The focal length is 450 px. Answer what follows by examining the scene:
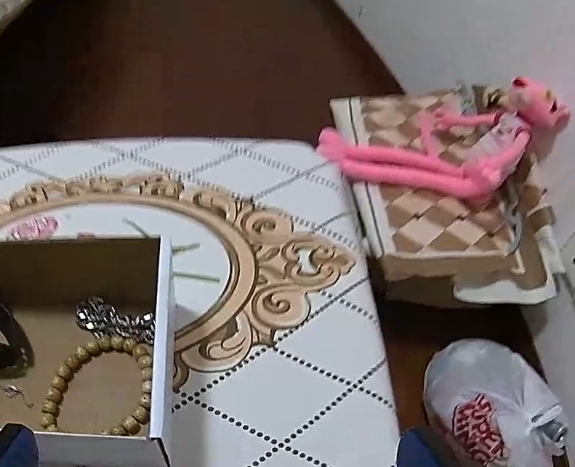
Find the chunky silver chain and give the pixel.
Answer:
(113, 317)

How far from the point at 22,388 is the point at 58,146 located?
25.6 centimetres

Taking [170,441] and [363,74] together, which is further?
[363,74]

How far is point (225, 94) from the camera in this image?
52.17 inches

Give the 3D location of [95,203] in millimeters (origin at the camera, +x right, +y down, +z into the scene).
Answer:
(-160, -29, 355)

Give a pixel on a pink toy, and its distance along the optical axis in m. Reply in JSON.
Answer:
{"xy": [451, 146], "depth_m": 0.876}

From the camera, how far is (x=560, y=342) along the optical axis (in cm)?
69.4

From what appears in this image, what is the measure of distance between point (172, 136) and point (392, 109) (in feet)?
1.881

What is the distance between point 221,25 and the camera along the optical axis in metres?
1.699

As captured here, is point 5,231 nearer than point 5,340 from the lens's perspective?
No

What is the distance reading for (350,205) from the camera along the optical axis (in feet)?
1.324

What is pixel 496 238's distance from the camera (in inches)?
28.97

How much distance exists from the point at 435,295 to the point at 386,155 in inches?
10.32

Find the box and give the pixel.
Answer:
(45, 449)

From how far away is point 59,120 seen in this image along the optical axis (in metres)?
1.154

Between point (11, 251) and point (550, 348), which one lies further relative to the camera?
point (550, 348)

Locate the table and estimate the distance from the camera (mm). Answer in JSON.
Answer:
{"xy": [292, 425], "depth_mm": 257}

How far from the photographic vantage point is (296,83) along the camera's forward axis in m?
1.423

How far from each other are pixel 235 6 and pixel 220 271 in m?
1.900

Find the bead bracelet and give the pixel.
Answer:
(99,383)

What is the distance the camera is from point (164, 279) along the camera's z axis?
230mm

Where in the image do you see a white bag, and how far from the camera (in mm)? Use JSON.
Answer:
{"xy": [492, 420], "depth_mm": 541}

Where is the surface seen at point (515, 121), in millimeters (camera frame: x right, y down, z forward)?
(415, -213, 721)
